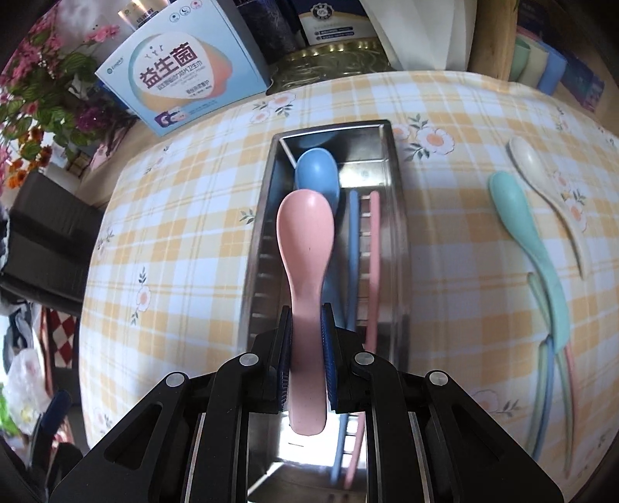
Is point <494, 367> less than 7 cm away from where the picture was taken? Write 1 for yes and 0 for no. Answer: 0
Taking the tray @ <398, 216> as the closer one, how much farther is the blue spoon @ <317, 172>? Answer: 5.1 cm
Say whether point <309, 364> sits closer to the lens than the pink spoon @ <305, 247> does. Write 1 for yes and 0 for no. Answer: 1
